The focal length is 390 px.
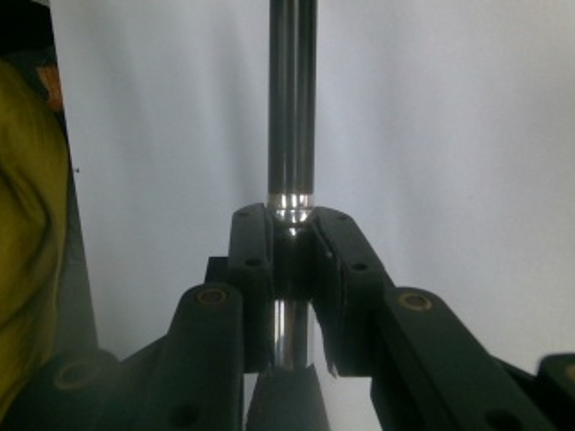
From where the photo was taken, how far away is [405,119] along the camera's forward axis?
0.595 feet

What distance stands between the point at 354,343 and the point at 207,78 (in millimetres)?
150

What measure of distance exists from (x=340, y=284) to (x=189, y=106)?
0.138 m

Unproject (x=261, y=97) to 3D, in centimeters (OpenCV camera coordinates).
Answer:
(-1.3, -5.5, 18.3)

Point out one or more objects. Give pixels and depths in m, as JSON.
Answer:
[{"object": "handle", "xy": [291, 99], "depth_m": 0.080}]

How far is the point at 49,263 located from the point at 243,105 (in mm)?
182

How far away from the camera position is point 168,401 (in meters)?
0.047

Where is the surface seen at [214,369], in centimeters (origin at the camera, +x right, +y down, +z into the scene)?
(-1.0, 2.1, 5.3)

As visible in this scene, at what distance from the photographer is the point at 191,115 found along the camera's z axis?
183mm

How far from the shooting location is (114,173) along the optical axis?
7.16 inches

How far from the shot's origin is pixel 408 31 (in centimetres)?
18.3

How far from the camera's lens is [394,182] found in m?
0.180

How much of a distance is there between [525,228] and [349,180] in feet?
0.258

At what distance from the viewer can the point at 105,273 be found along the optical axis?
180 mm

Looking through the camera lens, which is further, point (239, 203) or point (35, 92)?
point (35, 92)

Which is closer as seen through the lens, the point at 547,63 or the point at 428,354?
the point at 428,354

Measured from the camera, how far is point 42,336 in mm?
248

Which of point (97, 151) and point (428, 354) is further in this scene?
point (97, 151)
